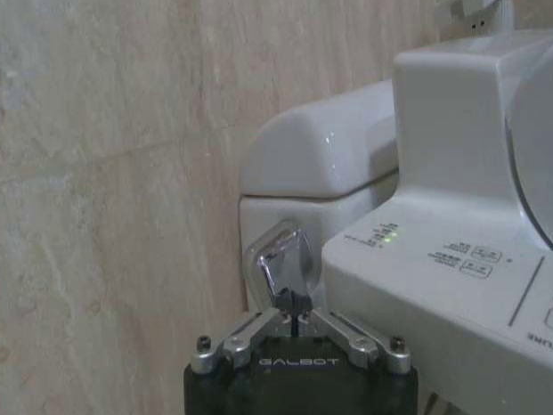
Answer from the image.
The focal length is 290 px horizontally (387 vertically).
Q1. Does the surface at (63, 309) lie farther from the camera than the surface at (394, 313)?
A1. Yes.

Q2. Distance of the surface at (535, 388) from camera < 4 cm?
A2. No.

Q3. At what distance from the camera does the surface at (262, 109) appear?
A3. The camera sees the surface at (262, 109) at a depth of 43.3 cm.

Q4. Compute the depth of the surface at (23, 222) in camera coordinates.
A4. From the viewpoint of this photo, the surface at (23, 222) is 27.0 cm away.

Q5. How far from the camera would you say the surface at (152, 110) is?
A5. The z-distance from the camera to the surface at (152, 110) is 34.1 cm.

